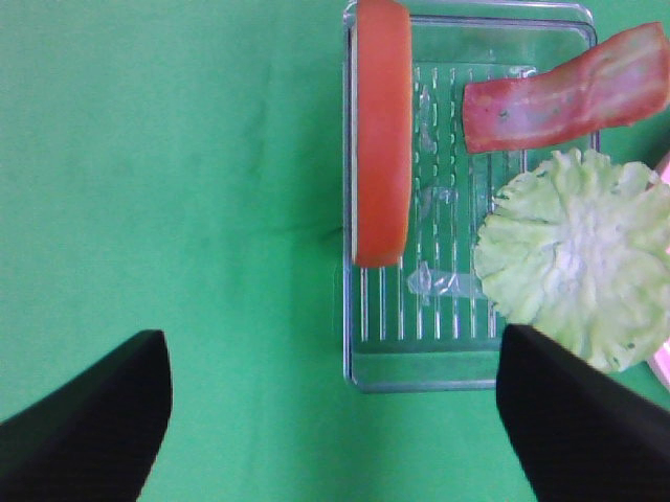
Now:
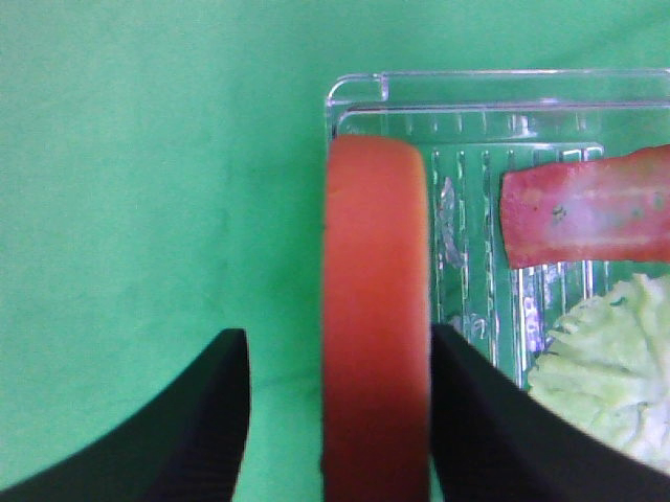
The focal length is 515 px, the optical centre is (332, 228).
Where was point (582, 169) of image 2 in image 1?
[520, 83]
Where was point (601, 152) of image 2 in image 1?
[534, 72]
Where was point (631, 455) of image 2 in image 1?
[549, 281]
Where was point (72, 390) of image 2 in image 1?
[151, 227]
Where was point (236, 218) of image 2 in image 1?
[271, 108]
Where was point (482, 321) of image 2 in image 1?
[446, 192]
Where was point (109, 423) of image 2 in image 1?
[177, 252]
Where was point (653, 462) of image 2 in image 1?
[563, 283]
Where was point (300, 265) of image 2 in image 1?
[317, 145]
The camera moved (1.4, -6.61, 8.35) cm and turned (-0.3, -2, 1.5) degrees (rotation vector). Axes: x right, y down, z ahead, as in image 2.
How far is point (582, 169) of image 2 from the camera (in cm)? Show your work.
Same point in image 1: (520, 83)
Lens distortion: small
Without the rotation = (520, 83) rotated by (0.3, 2, -1.5) degrees = (537, 73)
Shift in y = 73 − 169 = -96 px
Pixels from centre = 73 − 228 = -155 px
Depth = (focal length × move down − pixels from centre × move ahead) ÷ shift = (515 × (-6.61) − (-155) × 8.35) ÷ (-96) = (-3404.15 − (-1294.25)) ÷ (-96) = -2109.9 ÷ (-96) = 22.0 cm
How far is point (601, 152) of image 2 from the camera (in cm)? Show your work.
Same point in image 1: (534, 72)
Lens distortion: small
Without the rotation = (534, 72) rotated by (0.3, 2, -1.5) degrees = (551, 61)
Shift in y = 61 − 152 = -91 px
Pixels from centre = 61 − 228 = -167 px
Depth = (focal length × move down − pixels from centre × move ahead) ÷ shift = (515 × (-6.61) − (-167) × 8.35) ÷ (-91) = (-3404.15 − (-1394.45)) ÷ (-91) = -2009.7 ÷ (-91) = 22.1 cm
